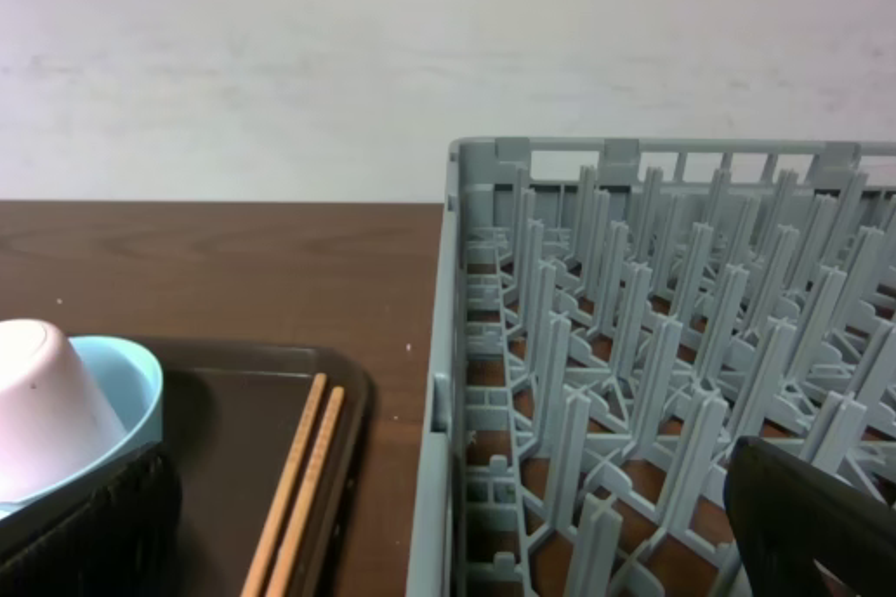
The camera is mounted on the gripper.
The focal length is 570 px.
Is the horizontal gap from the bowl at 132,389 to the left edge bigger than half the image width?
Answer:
no
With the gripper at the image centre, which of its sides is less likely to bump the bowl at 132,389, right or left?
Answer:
right
